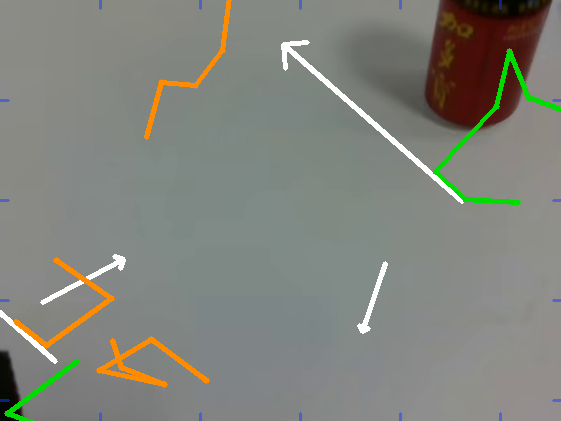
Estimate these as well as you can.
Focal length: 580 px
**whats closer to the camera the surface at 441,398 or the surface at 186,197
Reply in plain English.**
The surface at 441,398, it seems.

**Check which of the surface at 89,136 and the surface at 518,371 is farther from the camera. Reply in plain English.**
Farther: the surface at 89,136

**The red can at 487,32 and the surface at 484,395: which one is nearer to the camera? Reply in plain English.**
The nearer one is the surface at 484,395.

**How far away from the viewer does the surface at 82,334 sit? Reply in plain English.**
The camera is 14.7 inches from the surface at 82,334.

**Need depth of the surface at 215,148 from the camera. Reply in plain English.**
I'd say 18.6 inches.

